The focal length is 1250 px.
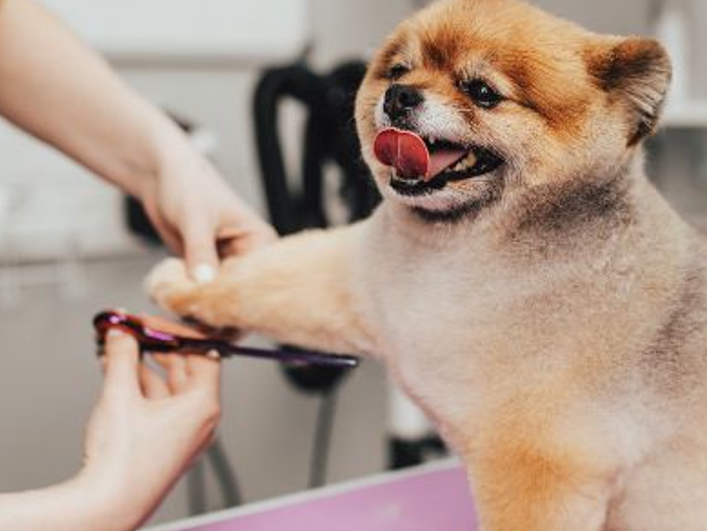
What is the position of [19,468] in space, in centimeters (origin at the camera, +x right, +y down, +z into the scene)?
(-42, 26, 164)

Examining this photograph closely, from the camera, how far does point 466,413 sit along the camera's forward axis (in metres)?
0.73

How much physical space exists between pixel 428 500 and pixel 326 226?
1.61ft

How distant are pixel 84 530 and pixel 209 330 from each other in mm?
171

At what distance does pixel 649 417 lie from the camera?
0.73 metres

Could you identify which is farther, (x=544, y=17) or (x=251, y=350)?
(x=251, y=350)

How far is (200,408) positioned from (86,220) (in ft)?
2.54

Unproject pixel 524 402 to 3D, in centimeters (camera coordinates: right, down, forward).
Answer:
(10, 8, 71)

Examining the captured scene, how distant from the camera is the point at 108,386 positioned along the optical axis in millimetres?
833

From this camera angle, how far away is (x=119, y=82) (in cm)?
102

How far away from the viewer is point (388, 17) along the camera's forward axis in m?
1.89

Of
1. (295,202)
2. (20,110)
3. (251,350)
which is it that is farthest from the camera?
(295,202)

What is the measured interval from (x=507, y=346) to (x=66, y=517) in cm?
28

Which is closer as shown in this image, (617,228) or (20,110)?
(617,228)

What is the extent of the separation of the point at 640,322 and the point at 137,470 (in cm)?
32

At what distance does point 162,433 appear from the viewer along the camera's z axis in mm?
809

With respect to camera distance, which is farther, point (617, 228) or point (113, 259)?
point (113, 259)

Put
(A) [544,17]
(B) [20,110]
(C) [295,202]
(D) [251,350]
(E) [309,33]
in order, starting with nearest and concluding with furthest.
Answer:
(A) [544,17]
(D) [251,350]
(B) [20,110]
(C) [295,202]
(E) [309,33]

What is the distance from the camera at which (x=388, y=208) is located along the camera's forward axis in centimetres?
76

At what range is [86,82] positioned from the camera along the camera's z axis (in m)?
1.00

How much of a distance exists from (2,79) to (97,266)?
67 cm

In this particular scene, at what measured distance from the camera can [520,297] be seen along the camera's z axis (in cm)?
71

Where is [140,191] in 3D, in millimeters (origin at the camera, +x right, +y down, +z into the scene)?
(-171, -60, 1030)
